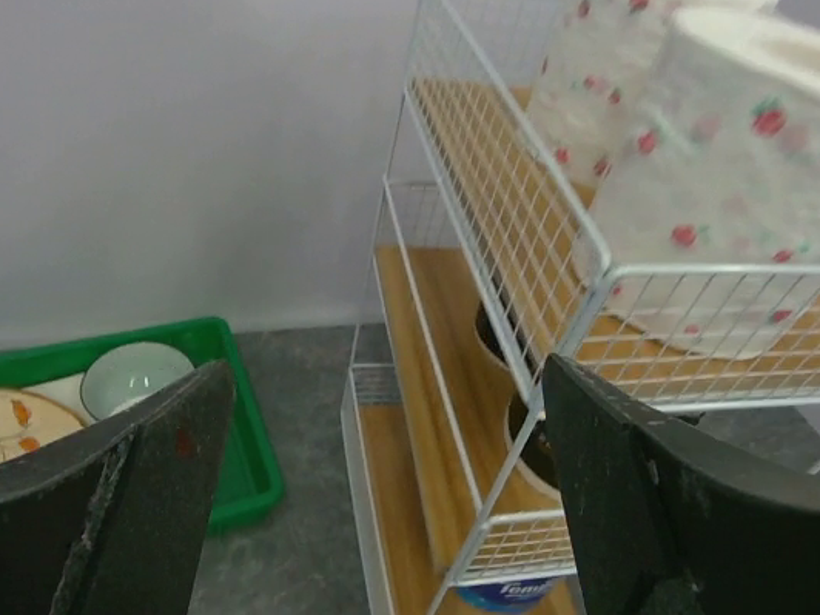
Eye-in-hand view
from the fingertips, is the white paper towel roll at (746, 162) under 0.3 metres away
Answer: Yes.
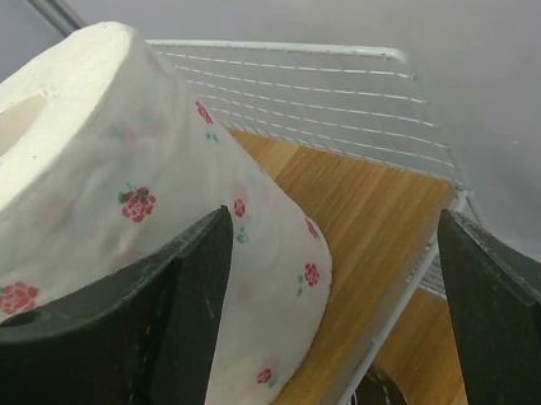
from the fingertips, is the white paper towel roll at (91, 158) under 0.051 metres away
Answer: No.
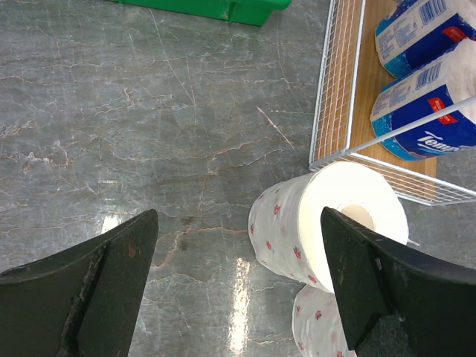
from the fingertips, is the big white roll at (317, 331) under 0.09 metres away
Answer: No.
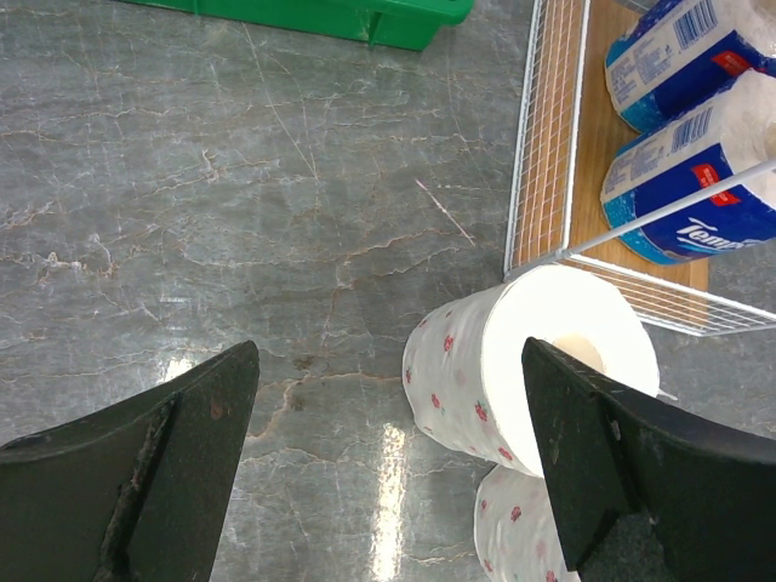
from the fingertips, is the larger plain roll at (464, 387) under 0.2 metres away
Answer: Yes.
